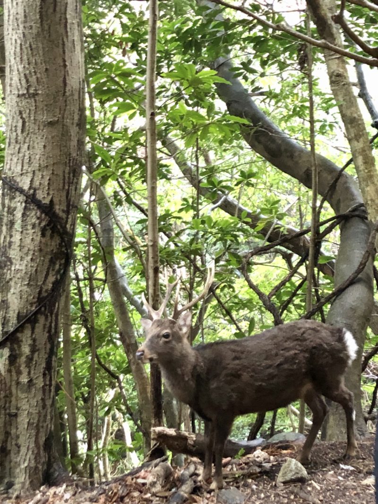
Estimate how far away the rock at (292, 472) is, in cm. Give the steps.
Edges: (277, 476), (308, 476)
True size ≈ 16.6 cm
Apparent size = 308 − 277 = 31 px
Focal length ≈ 480 px
Depth = focal length × true size ÷ apparent size = 480 × 16.6 ÷ 31 = 257.0 cm
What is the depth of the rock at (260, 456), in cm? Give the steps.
Edges: (252, 457), (270, 457)
True size ≈ 11.0 cm
Apparent size = 270 − 252 = 18 px
Depth = focal length × true size ÷ apparent size = 480 × 11.0 ÷ 18 = 293.3 cm
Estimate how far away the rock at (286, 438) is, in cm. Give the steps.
Edges: (269, 438), (305, 440)
True size ≈ 25.0 cm
Apparent size = √((305 − 269)² + (440 − 438)²) = 36 px
Depth = focal length × true size ÷ apparent size = 480 × 25.0 ÷ 36 = 333.3 cm
